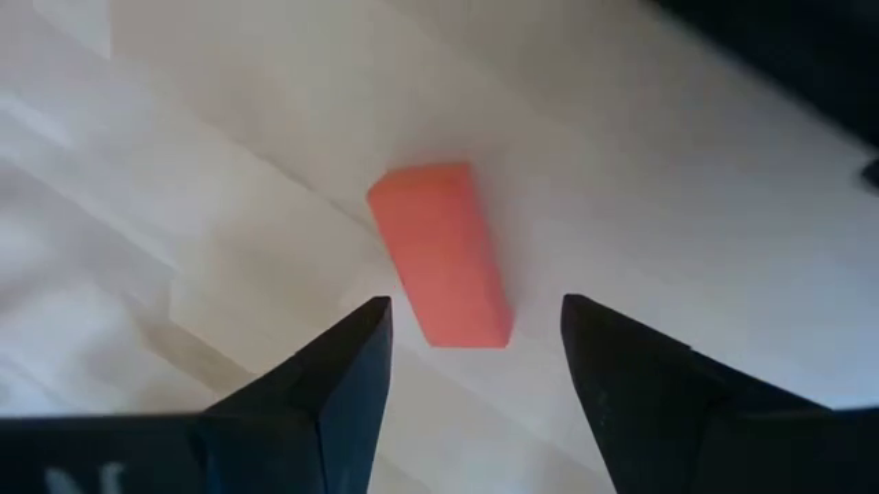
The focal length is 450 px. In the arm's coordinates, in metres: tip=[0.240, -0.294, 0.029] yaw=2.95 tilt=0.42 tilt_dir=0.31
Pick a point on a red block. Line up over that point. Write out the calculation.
Red block: pixel (442, 254)
Spot straight below the gripper: (513, 248)
Gap right in the image ≈ -0.018 m
Gap up in the image ≈ 0.000 m
Image right, in the arm's axes = (cos(yaw), sin(yaw)) = (cos(2.95), sin(2.95)) = (-0.982, 0.190)
Image up, in the arm's axes = (-sin(yaw), cos(yaw)) = (-0.190, -0.982)
Move = gap right * image right + gap up * image up = -0.018 * (-0.982, 0.190) + 0.000 * (-0.190, -0.982) = (0.018, -0.003) m
New position = tip + move = (0.240, -0.294) + (0.018, -0.003) = (0.258, -0.297) m
Distance to move = sqrt(0.018^2 + (-0.003)^2) = 0.018 m
Lined up before moving (within 0.02 m)? 0.018 < 0.02, so yes
